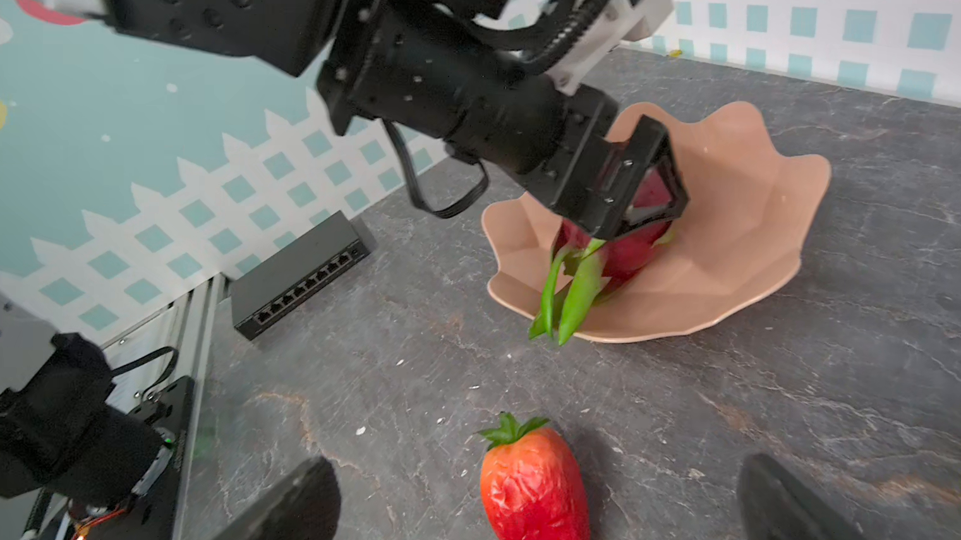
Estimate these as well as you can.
Input: To centre the fruit bowl seen at (731,257) in the shot, which way should the camera pan, right or left?
(A) right
(B) left
Output: (A) right
Input: Suppose the robot wants the fruit bowl seen at (731,257) dead centre in its view. Should it rotate the camera right or left?
(A) left
(B) right
Output: (B) right
